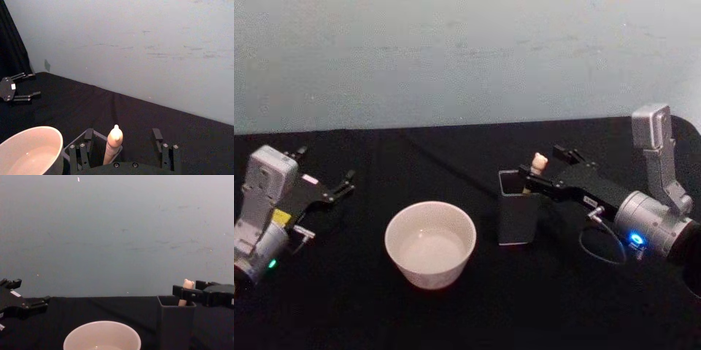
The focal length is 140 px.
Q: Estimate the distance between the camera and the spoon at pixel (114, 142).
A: ~6.1 in
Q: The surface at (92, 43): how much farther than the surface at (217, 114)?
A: ~6.1 in
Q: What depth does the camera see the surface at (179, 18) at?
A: ~12.6 in
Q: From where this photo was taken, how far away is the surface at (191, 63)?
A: ~13.6 in
